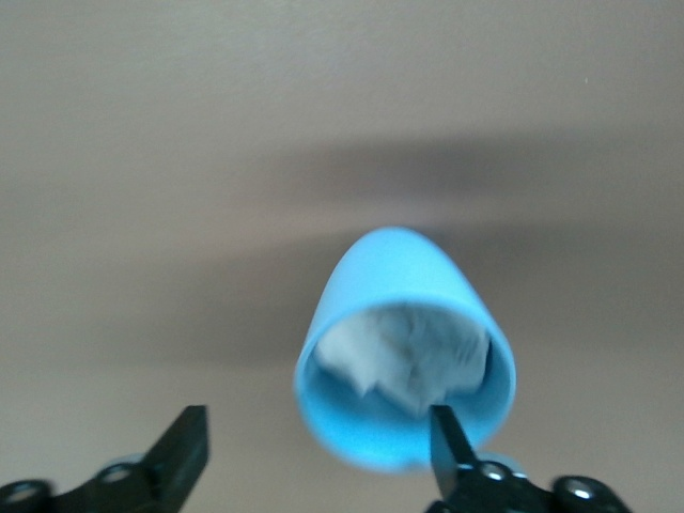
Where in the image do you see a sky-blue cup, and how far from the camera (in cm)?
(400, 288), 17.1 cm

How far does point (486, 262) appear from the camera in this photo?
240mm

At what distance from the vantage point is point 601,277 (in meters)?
0.242

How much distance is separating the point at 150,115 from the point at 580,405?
1.056 ft

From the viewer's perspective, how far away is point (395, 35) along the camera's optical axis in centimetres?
19.6

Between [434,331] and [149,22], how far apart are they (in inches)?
7.91

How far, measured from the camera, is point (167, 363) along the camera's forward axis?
28.0 cm

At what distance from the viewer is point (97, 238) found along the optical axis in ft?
0.801

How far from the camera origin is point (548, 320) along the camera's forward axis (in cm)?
25.4

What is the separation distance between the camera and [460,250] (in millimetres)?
238

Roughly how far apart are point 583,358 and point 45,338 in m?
0.354

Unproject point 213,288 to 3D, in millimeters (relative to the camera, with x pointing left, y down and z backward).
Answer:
(81, 16, -254)

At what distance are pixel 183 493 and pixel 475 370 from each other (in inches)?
4.88

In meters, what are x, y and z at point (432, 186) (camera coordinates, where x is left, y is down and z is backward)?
(-0.047, -0.040, -0.224)

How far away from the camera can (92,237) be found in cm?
24.4

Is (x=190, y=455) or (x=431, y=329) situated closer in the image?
(x=190, y=455)

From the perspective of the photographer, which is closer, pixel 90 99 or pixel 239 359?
pixel 90 99

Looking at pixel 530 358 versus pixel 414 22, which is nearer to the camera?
pixel 414 22
